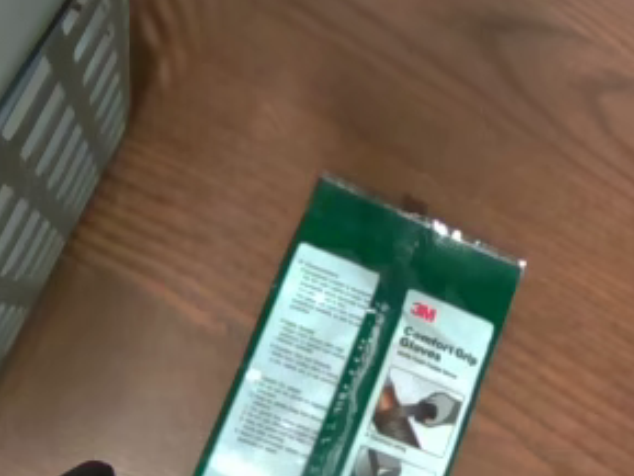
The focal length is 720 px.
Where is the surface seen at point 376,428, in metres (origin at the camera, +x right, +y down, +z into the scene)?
(0.034, 0.109, 0.406)

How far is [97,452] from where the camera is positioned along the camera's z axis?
405 mm

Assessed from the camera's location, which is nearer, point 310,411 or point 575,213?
point 310,411

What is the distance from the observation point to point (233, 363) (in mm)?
420

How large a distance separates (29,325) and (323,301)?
161mm

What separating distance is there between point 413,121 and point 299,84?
0.250 ft

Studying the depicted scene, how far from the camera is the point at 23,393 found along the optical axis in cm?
40.6

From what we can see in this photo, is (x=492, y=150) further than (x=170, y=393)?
Yes

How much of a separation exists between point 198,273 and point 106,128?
0.116 metres

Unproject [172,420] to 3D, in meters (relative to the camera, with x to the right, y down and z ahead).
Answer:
(-0.080, 0.102, 0.411)

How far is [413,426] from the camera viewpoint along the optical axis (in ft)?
1.347

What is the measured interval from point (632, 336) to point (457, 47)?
0.228 m

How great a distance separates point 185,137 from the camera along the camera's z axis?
0.441 metres

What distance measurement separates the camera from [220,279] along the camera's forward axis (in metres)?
0.428

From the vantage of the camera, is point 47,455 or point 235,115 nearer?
point 47,455

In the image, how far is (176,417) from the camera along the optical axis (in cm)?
41.2

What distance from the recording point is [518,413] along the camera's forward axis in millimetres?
435
